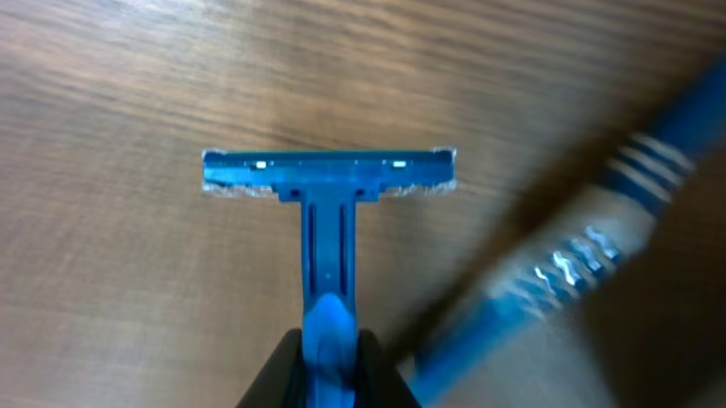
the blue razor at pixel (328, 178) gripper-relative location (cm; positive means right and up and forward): 0.0, 4.5, -0.5
